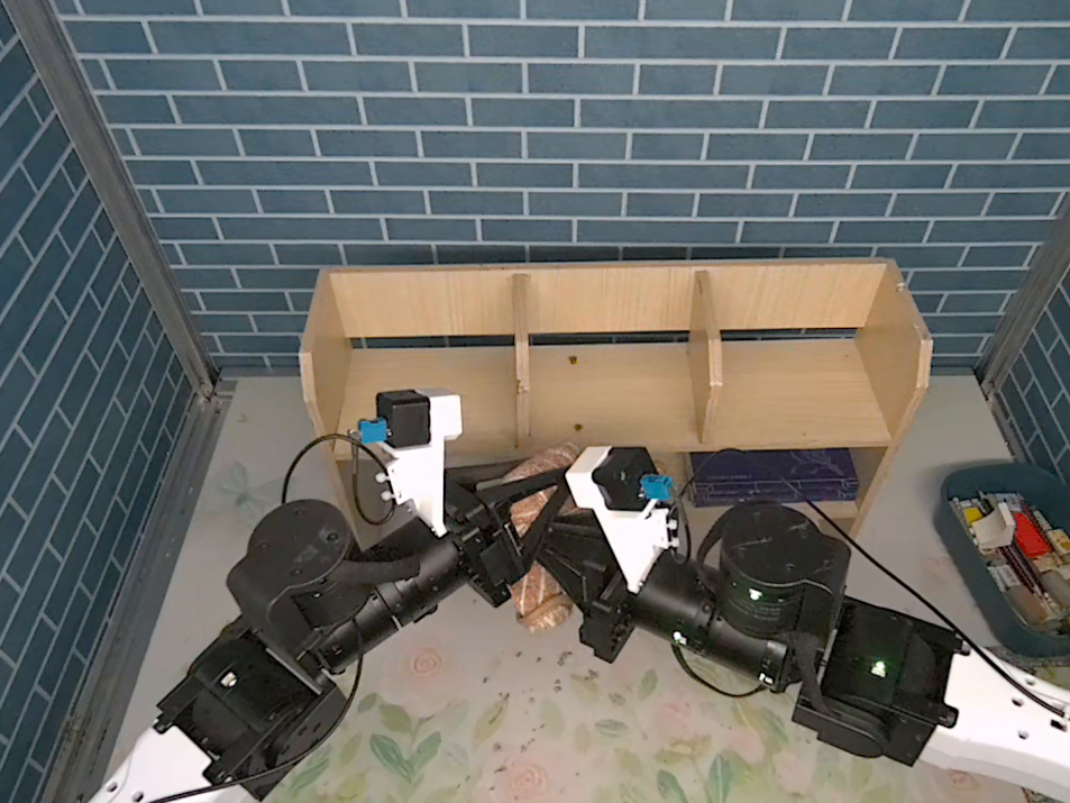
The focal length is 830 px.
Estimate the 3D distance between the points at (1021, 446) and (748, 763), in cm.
67.4
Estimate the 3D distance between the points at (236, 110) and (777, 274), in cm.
64.0
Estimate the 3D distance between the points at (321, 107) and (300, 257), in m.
0.22
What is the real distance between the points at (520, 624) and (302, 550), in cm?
18.5
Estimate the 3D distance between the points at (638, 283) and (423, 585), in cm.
43.0
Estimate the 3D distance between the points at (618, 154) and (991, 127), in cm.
44.2
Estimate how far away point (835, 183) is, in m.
1.02
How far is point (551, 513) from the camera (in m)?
0.57
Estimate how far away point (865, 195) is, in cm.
103.8
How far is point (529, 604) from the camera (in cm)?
58.4
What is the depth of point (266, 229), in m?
1.07
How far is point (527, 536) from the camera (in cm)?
57.0
